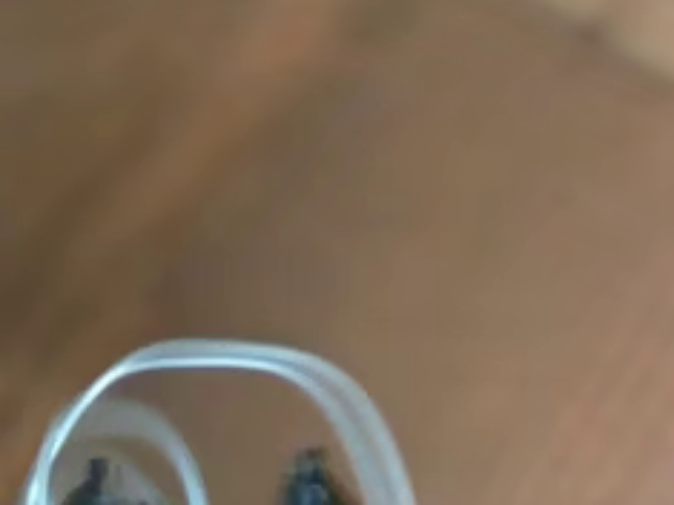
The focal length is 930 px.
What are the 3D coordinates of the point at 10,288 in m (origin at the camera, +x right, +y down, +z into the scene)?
(-0.107, 0.012, 0.293)

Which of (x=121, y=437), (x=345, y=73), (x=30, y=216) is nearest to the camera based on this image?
(x=121, y=437)

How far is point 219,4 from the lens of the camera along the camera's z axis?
1.107ft

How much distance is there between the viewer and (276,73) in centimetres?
32.9

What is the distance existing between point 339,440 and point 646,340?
3.87 inches

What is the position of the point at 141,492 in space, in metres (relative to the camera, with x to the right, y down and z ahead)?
(-0.057, 0.070, 0.269)

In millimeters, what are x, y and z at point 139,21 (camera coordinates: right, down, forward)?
(-73, -85, 333)

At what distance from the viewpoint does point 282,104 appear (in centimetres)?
32.5

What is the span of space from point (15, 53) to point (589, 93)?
202mm

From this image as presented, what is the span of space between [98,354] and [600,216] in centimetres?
16.6

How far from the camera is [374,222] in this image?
0.312m

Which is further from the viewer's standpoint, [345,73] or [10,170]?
[345,73]

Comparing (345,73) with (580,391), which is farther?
(345,73)

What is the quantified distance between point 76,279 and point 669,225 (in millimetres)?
191

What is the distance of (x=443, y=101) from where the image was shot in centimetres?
33.0

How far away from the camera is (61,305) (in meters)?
0.292

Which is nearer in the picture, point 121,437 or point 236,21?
point 121,437

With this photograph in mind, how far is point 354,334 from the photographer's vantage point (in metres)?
0.296

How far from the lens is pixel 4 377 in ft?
0.927

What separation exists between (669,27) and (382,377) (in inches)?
5.50

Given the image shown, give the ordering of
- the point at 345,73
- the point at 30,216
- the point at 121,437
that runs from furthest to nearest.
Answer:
the point at 345,73, the point at 30,216, the point at 121,437

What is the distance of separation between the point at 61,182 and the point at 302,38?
10.0 cm

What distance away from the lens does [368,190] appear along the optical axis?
1.036ft
